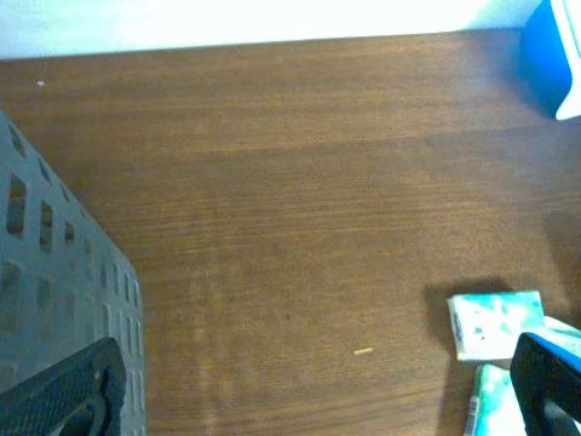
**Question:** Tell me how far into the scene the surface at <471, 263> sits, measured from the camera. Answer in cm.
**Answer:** 37.0 cm.

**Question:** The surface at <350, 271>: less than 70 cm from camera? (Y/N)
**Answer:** Y.

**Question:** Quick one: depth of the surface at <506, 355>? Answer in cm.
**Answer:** 32.7 cm.

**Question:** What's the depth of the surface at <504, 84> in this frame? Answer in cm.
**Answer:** 44.9 cm.

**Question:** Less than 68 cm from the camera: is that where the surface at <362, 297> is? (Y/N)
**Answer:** Y.

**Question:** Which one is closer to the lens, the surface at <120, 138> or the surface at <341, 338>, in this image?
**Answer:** The surface at <341, 338>.

